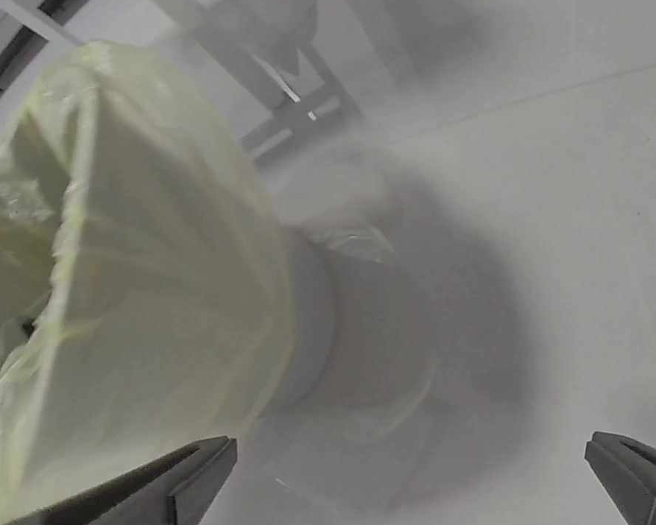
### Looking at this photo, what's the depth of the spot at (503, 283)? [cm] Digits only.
27.5

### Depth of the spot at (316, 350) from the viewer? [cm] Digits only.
32.6

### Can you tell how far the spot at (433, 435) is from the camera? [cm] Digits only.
27.5

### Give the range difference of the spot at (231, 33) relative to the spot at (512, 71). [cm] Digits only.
23.0

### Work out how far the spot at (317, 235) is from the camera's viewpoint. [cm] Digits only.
36.9

